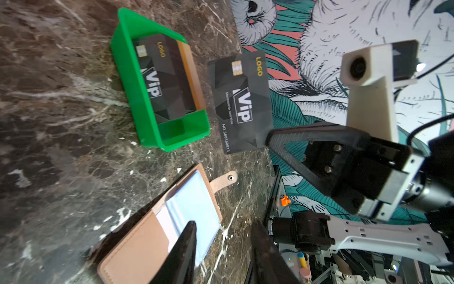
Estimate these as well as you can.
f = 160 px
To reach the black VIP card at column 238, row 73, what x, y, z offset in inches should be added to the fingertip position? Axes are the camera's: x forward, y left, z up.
[2.1, -0.6, 4.2]

